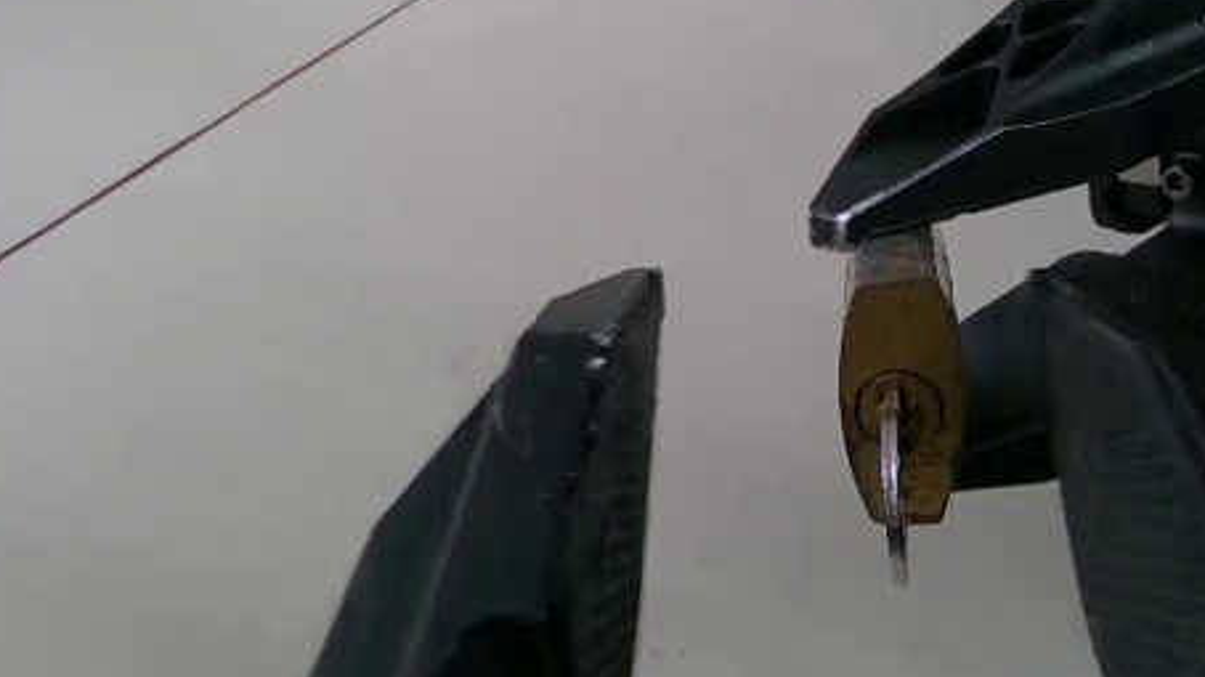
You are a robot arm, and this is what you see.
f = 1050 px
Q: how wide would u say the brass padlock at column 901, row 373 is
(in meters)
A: 0.012 meters
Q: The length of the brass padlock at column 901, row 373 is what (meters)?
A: 0.031 meters
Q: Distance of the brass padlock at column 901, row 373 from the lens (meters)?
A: 0.105 meters
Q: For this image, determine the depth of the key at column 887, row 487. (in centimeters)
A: 10.7 centimeters
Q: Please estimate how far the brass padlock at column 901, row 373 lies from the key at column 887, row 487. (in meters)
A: 0.012 meters
